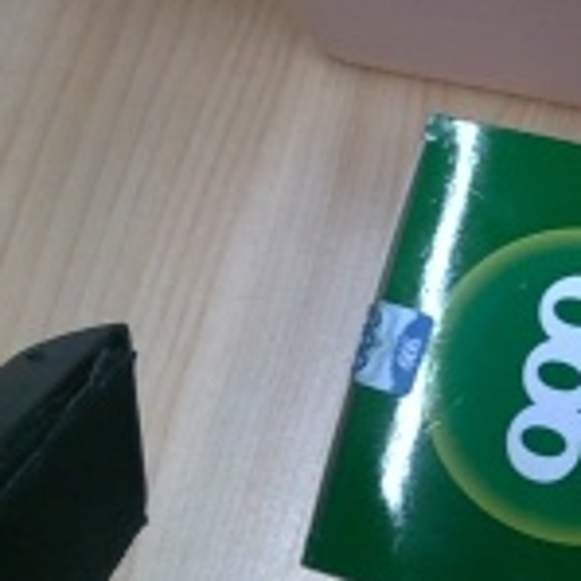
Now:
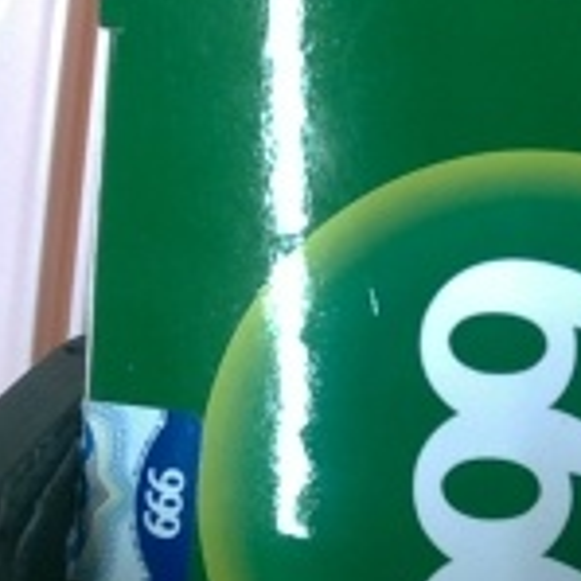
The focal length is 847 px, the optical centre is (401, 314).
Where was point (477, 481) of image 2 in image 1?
moved
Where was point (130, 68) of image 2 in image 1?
moved
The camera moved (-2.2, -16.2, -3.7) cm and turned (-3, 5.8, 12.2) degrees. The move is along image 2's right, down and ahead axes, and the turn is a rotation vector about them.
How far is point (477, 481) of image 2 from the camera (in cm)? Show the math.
Match in image 1: it moved, so can't triangulate
Depth ≈ 7.2 cm
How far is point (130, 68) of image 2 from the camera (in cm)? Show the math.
Match in image 1: it moved, so can't triangulate
Depth ≈ 7.4 cm
